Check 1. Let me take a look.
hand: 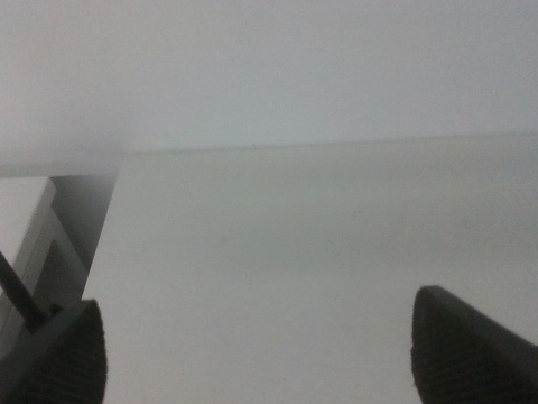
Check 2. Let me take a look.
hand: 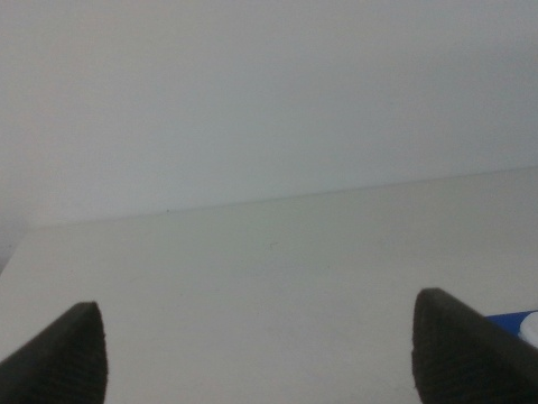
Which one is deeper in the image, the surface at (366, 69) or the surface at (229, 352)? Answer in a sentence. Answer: The surface at (366, 69) is farther.
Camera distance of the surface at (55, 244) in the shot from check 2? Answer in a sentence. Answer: It's roughly 0.607 meters from the lens.
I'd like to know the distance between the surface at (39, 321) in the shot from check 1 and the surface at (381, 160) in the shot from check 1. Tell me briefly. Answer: Estimated: 0.441 meters.
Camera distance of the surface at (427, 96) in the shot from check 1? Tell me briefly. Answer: 0.623 meters.
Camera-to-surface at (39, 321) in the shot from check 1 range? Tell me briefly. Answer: Somewhere near 0.542 meters.
